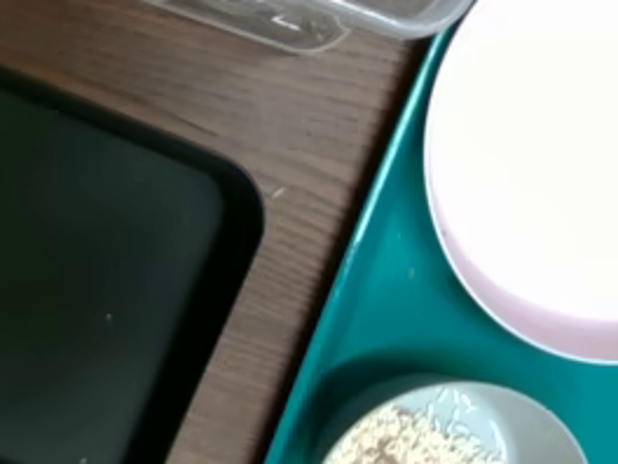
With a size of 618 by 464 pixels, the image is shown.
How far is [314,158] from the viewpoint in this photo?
0.325 meters

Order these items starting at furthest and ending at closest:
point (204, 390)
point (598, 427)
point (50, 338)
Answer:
point (598, 427) → point (204, 390) → point (50, 338)

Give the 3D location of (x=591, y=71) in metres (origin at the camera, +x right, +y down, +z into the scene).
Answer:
(0.118, -0.068, 0.340)

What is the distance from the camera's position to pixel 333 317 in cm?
33.0

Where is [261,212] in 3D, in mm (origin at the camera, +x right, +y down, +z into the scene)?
(-20, -8, 302)

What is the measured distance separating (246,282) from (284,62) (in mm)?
94

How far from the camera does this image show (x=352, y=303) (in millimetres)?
336

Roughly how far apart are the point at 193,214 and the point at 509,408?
0.160 meters

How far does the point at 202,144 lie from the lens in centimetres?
31.3

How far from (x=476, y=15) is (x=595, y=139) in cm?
8.1

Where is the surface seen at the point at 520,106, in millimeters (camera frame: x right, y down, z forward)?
(88, -53, 334)

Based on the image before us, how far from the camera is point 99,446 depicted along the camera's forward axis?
12.67 inches

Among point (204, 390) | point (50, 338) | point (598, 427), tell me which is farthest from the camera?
point (598, 427)

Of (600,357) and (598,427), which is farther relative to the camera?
(598,427)

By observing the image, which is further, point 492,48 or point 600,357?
point 600,357

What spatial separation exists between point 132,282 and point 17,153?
0.232 ft

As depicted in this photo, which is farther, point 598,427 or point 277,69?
point 598,427

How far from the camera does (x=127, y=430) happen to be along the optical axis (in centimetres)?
32.4

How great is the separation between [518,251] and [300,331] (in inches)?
3.97

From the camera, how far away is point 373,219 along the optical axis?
32.7cm

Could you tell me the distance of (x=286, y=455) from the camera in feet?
1.114

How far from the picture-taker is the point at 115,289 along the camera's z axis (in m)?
0.313

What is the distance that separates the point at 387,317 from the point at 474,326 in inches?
1.60
